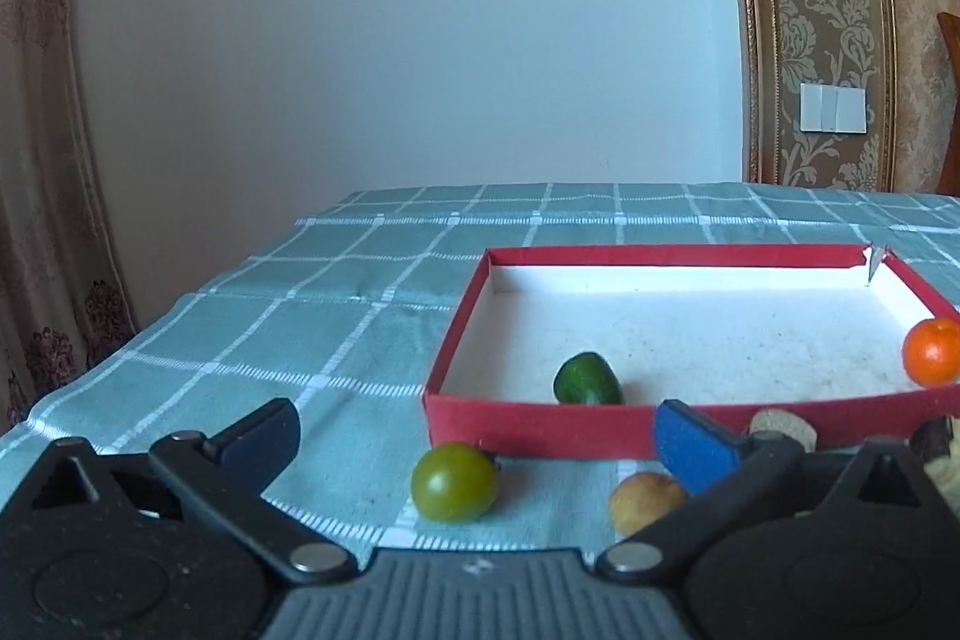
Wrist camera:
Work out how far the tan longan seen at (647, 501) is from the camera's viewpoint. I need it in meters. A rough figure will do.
0.18
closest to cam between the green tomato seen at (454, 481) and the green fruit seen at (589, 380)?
green tomato
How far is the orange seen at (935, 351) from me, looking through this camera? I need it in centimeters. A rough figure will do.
22
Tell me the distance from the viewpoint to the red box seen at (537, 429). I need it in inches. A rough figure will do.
9
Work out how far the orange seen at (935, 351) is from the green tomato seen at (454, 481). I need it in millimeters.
267
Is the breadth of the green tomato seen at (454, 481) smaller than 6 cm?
Yes.
